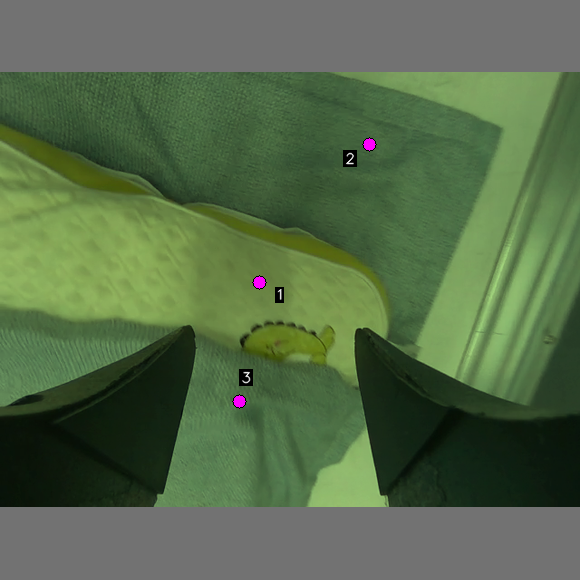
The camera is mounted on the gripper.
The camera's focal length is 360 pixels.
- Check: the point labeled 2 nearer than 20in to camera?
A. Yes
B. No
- A.
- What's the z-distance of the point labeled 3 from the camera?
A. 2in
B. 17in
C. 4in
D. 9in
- D.
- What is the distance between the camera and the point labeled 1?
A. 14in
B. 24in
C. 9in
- C.
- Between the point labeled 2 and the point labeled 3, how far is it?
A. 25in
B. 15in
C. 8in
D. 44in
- C.
